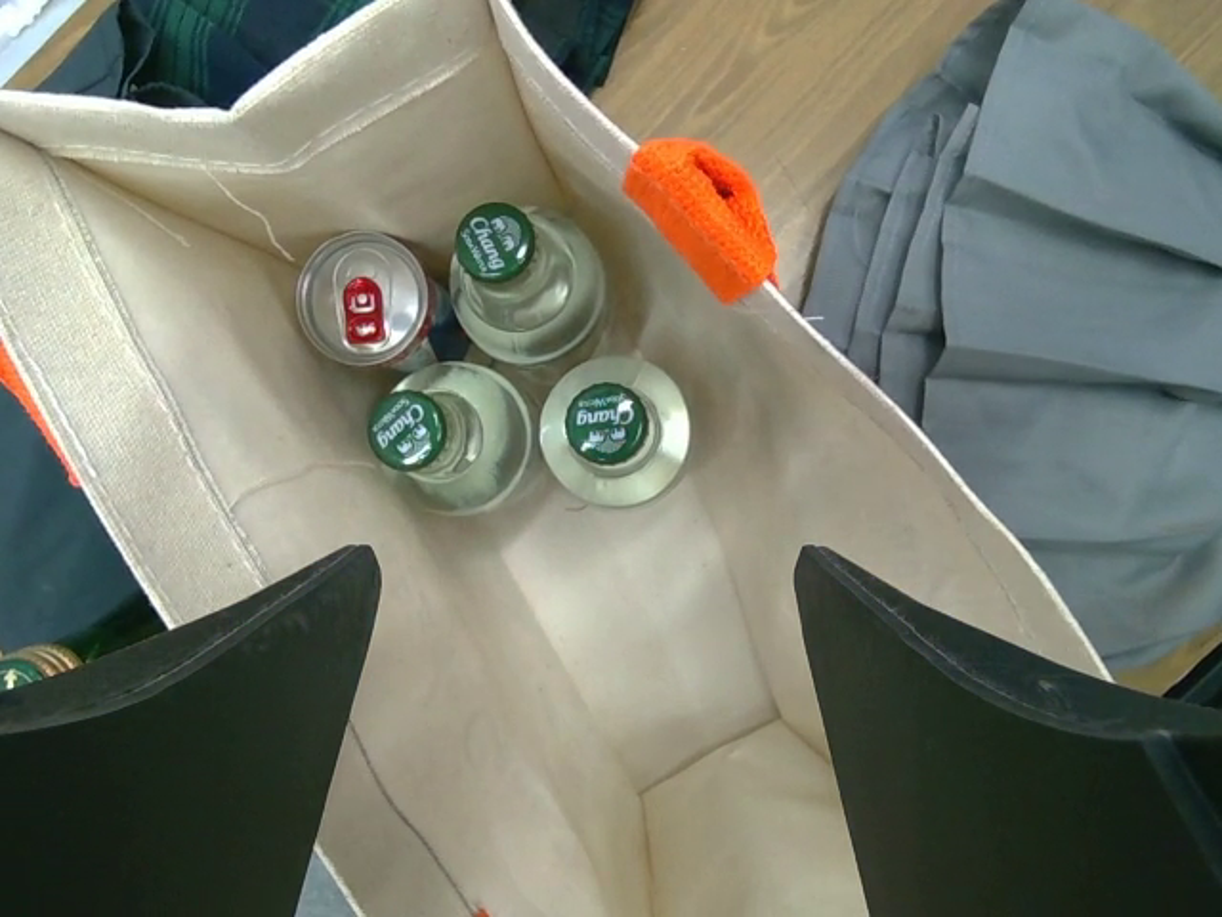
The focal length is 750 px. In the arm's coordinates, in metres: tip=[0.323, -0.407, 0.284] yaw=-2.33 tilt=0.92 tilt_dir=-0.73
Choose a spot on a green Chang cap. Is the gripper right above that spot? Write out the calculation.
Green Chang cap: pixel (405, 421)
Where the gripper would land: (625, 522)
Offset right in the picture ≈ -0.068 m
Offset up in the picture ≈ 0.039 m
Picture right, in the arm's axes = (cos(yaw), sin(yaw)) = (cos(-2.33), sin(-2.33)) = (-0.688, -0.725)
Picture up, in the arm's axes = (-sin(yaw), cos(yaw)) = (0.725, -0.688)
Move = offset right × picture right + offset up × picture up = -0.068 × (-0.688, -0.725) + 0.039 × (0.725, -0.688) = (0.075, 0.022) m
Goal = tip + move = (0.323, -0.407) + (0.075, 0.022) = (0.398, -0.385) m
Length of the move = √(0.075² + 0.022²) = 0.078 m
Lined up (within 0.02 m)? 0.078 ≥ 0.02, so no
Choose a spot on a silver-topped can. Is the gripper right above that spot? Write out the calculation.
Silver-topped can: pixel (371, 310)
Where the gripper would land: (625, 522)
Offset right in the picture ≈ -0.093 m
Offset up in the picture ≈ 0.085 m
Picture right, in the arm's axes = (cos(yaw), sin(yaw)) = (cos(-2.33), sin(-2.33)) = (-0.688, -0.725)
Picture up, in the arm's axes = (-sin(yaw), cos(yaw)) = (0.725, -0.688)
Move = offset right × picture right + offset up × picture up = -0.093 × (-0.688, -0.725) + 0.085 × (0.725, -0.688) = (0.126, 0.009) m
Goal = tip + move = (0.323, -0.407) + (0.126, 0.009) = (0.449, -0.398) m
Length of the move = √(0.126² + 0.009²) = 0.126 m
Lined up (within 0.02 m)? 0.126 ≥ 0.02, so no
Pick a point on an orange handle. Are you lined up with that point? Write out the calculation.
Orange handle: pixel (697, 195)
Where the gripper would land: (625, 522)
Offset right in the picture ≈ 0.023 m
Offset up in the picture ≈ 0.076 m
Picture right, in the arm's axes = (cos(yaw), sin(yaw)) = (cos(-2.33), sin(-2.33)) = (-0.688, -0.725)
Picture up, in the arm's axes = (-sin(yaw), cos(yaw)) = (0.725, -0.688)
Move = offset right × picture right + offset up × picture up = 0.023 × (-0.688, -0.725) + 0.076 × (0.725, -0.688) = (0.039, -0.069) m
Goal = tip + move = (0.323, -0.407) + (0.039, -0.069) = (0.362, -0.476) m
Length of the move = √(0.039² + (-0.069)²) = 0.079 m
Lined up (within 0.02 m)? 0.079 ≥ 0.02, so no
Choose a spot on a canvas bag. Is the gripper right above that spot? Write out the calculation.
Canvas bag: pixel (587, 734)
Where the gripper would land: (625, 522)
Offset right in the picture ≈ -0.020 m
Offset up in the picture ≈ -0.107 m
Picture right, in the arm's axes = (cos(yaw), sin(yaw)) = (cos(-2.33), sin(-2.33)) = (-0.688, -0.725)
Picture up, in the arm's axes = (-sin(yaw), cos(yaw)) = (0.725, -0.688)
Move = offset right × picture right + offset up × picture up = -0.020 × (-0.688, -0.725) + (-0.107) × (0.725, -0.688) = (-0.064, 0.088) m
Goal = tip + move = (0.323, -0.407) + (-0.064, 0.088) = (0.259, -0.319) m
Length of the move = √((-0.064)² + 0.088²) = 0.109 m
Lined up (within 0.02 m)? 0.109 ≥ 0.02, so no
